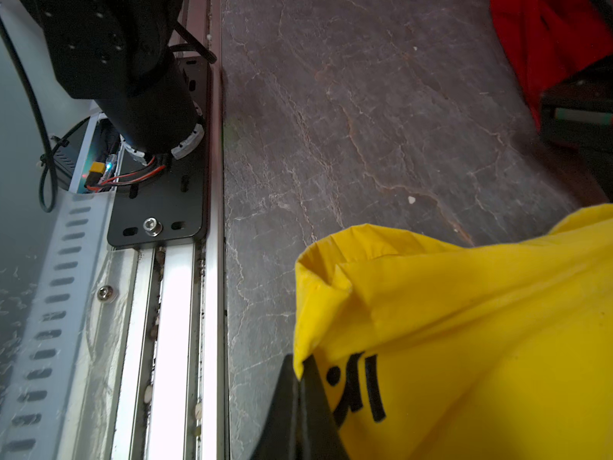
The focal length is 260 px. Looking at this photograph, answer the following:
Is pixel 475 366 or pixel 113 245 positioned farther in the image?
pixel 113 245

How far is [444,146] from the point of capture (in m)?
0.235

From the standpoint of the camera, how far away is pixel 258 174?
0.717ft

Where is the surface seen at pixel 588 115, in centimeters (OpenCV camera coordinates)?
(16.5, -6.3, 15.8)

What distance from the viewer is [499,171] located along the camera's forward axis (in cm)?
22.4

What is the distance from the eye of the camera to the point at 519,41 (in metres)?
0.272

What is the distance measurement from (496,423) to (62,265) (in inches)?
11.52

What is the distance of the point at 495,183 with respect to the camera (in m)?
0.219

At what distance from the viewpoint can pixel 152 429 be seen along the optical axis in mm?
146

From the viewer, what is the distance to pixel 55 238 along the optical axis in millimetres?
188

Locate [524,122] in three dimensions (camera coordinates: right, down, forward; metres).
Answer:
(0.201, -0.094, 0.248)

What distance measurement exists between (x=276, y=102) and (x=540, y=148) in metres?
0.242

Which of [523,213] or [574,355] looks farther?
[523,213]

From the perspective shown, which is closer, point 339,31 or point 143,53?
point 143,53

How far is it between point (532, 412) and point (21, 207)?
375mm

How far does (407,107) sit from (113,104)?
24.4 centimetres

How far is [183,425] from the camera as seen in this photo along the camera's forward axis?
0.147 meters

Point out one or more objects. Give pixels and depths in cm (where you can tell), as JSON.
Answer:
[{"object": "black logo", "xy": [375, 390]}, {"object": "cloth", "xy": [507, 338], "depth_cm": 15.8}, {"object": "aluminium rail", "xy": [177, 319], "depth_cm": 17.1}]
